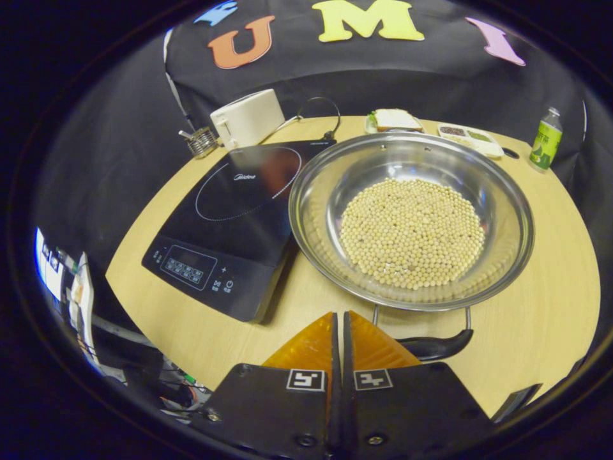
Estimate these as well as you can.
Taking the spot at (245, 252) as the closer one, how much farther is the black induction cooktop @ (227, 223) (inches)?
1.5 inches.

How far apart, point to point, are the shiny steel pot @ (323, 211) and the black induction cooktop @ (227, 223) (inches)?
5.2 inches.

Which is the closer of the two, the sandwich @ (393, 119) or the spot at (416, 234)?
The spot at (416, 234).

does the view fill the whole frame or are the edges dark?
the edges are dark, with a round fisheye-style view in the middle.

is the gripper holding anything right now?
no, there's nothing between its fingers.

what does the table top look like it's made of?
it looks like light-coloured wood or a wood laminate.

